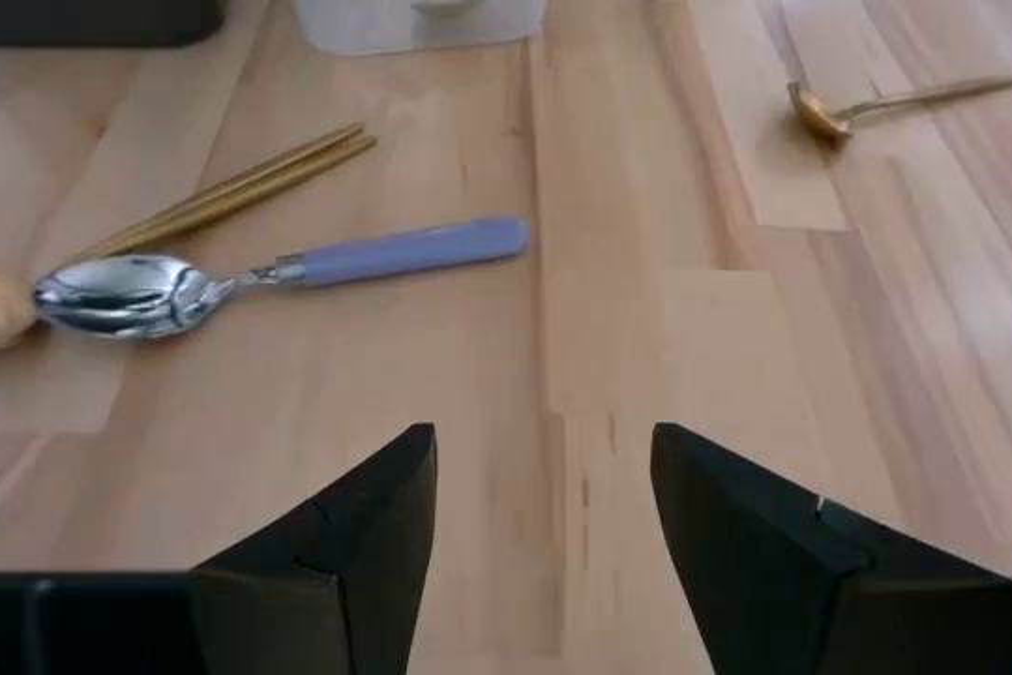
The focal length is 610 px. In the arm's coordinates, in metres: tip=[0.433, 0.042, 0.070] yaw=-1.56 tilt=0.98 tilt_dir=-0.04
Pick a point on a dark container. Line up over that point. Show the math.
Dark container: pixel (2, 29)
Going straight down, the gripper lands at: (513, 564)
Error right in the image ≈ -0.233 m
Error up in the image ≈ 0.226 m
Image right, in the arm's axes = (cos(yaw), sin(yaw)) = (cos(-1.56), sin(-1.56)) = (0.011, -1.000)
Image up, in the arm's axes = (-sin(yaw), cos(yaw)) = (1.000, 0.011)
Move = error right · image right + error up · image up = -0.233 · (0.011, -1.000) + 0.226 · (1.000, 0.011) = (0.223, 0.235) m
New position = tip + move = (0.433, 0.042) + (0.223, 0.235) = (0.656, 0.277) m
Distance to move = √(0.223² + 0.235²) = 0.324 m
Lined up already (within 0.02 m)? 0.324 ≥ 0.02, so no
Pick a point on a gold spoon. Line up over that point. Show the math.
Gold spoon: pixel (827, 120)
Going straight down, the gripper lands at: (513, 564)
Error right in the image ≈ 0.148 m
Error up in the image ≈ 0.198 m
Image right, in the arm's axes = (cos(yaw), sin(yaw)) = (cos(-1.56), sin(-1.56)) = (0.011, -1.000)
Image up, in the arm's axes = (-sin(yaw), cos(yaw)) = (1.000, 0.011)
Move = error right · image right + error up · image up = 0.148 · (0.011, -1.000) + 0.198 · (1.000, 0.011) = (0.200, -0.146) m
New position = tip + move = (0.433, 0.042) + (0.200, -0.146) = (0.633, -0.104) m
Distance to move = √(0.200² + (-0.146)²) = 0.248 m
Lined up already (within 0.02 m)? 0.248 ≥ 0.02, so no
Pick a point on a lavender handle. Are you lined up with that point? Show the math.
Lavender handle: pixel (482, 240)
Going straight down, the gripper lands at: (513, 564)
Error right in the image ≈ -0.011 m
Error up in the image ≈ 0.116 m
Image right, in the arm's axes = (cos(yaw), sin(yaw)) = (cos(-1.56), sin(-1.56)) = (0.011, -1.000)
Image up, in the arm's axes = (-sin(yaw), cos(yaw)) = (1.000, 0.011)
Move = error right · image right + error up · image up = -0.011 · (0.011, -1.000) + 0.116 · (1.000, 0.011) = (0.116, 0.012) m
New position = tip + move = (0.433, 0.042) + (0.116, 0.012) = (0.549, 0.054) m
Distance to move = √(0.116² + 0.012²) = 0.117 m
Lined up (within 0.02 m)? 0.117 ≥ 0.02, so no
